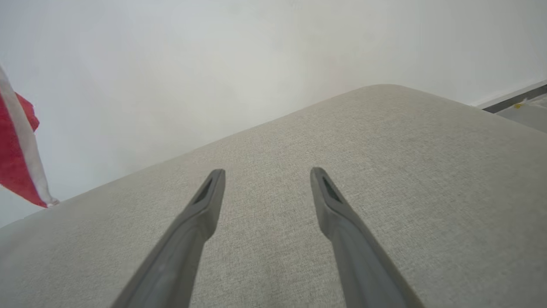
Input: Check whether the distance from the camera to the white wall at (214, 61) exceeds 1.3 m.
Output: No
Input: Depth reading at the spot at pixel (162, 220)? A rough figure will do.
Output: 0.26 m
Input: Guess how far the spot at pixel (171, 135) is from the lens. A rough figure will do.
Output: 0.59 m
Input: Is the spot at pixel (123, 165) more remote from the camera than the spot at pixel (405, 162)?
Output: Yes
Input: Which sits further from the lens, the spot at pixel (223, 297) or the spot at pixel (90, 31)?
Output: The spot at pixel (90, 31)
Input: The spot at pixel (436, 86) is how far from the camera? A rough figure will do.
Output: 0.66 m
